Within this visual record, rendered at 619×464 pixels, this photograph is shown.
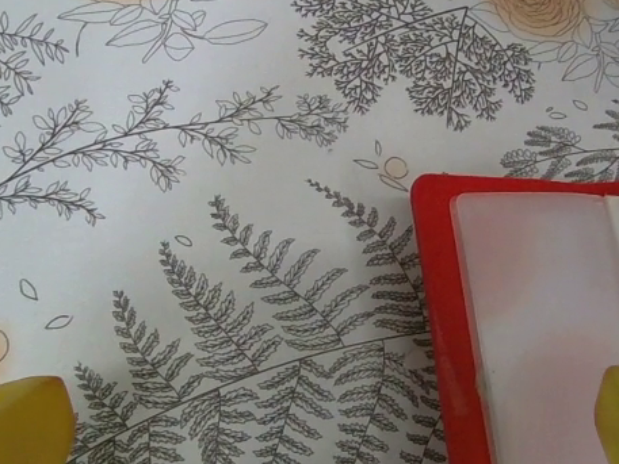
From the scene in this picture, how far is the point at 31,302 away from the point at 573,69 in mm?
188

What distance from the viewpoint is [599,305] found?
15.3cm

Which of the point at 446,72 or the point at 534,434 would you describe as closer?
the point at 534,434

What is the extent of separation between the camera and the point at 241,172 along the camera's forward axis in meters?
0.159

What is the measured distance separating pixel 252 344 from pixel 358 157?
6.5 centimetres

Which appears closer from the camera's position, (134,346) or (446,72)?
(134,346)

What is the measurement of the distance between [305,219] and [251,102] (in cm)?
4.1

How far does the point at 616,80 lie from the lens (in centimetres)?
18.2

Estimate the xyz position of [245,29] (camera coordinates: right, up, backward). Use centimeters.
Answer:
(-2.1, 6.6, -16.9)

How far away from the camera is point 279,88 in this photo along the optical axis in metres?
0.166

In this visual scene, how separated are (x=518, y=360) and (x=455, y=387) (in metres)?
0.021

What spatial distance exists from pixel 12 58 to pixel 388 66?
0.117m

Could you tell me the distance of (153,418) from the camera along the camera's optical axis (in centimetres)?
14.2

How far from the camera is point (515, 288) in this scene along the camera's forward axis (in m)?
0.144

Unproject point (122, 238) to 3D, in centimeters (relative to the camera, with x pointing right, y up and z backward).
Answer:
(-5.3, -0.2, -15.0)

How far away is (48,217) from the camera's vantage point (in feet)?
0.490

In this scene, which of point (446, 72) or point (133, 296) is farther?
point (446, 72)

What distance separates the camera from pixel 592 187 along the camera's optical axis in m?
0.165

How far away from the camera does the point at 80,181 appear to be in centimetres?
15.2

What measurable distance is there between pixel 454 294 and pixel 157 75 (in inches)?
4.32

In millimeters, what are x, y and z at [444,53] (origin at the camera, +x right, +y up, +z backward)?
(46, 61, -176)
